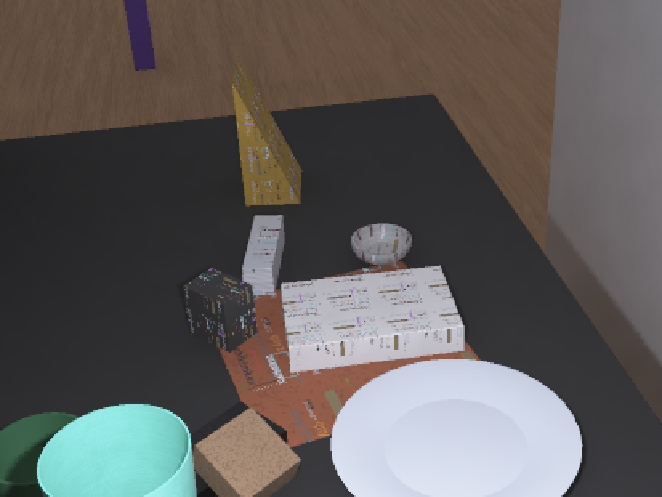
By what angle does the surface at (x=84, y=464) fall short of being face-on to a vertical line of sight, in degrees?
87

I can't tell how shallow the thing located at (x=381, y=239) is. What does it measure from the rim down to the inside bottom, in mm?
22

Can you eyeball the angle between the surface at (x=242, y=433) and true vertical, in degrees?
67

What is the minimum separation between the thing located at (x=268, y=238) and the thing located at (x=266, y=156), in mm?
104

